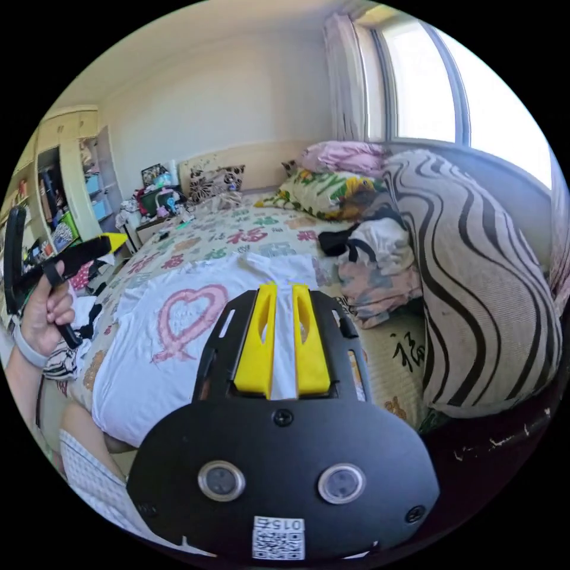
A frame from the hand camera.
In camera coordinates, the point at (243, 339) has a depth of 7.7 cm.
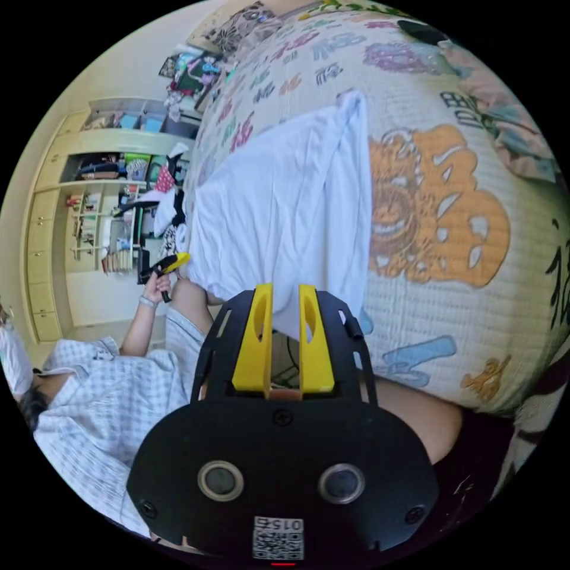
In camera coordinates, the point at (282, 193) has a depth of 23.4 cm.
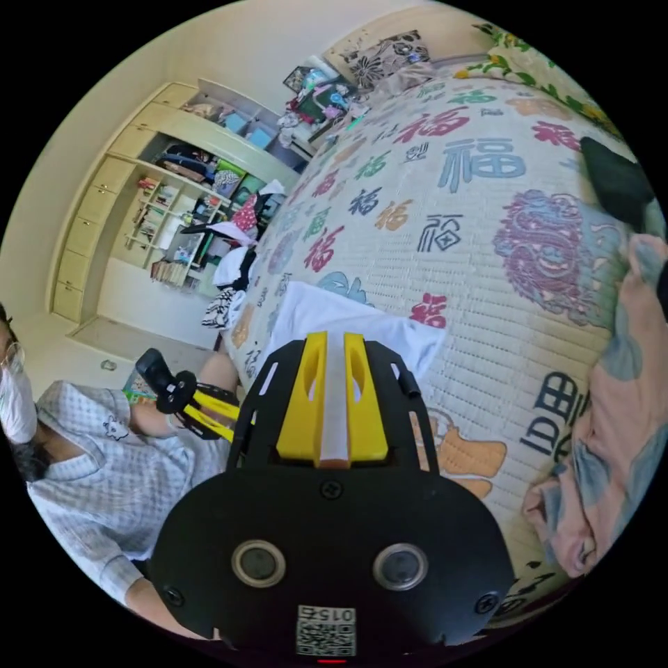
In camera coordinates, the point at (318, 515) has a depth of 3.8 cm.
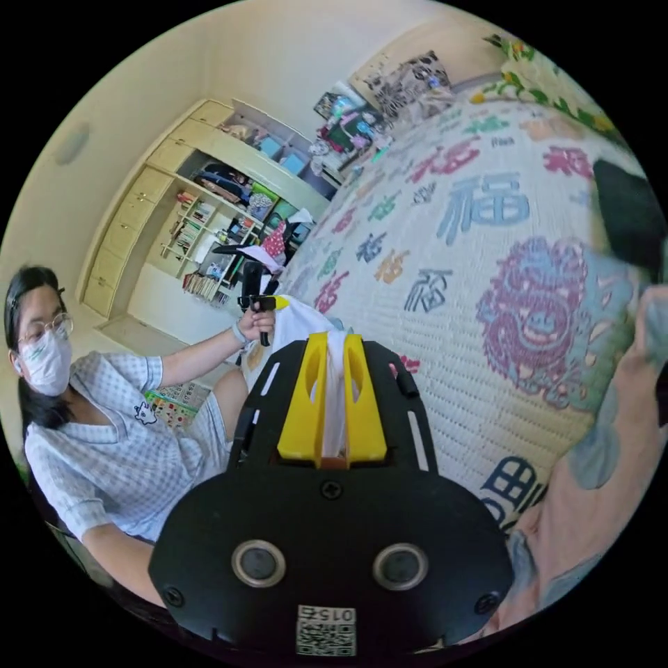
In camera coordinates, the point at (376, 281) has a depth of 34.2 cm.
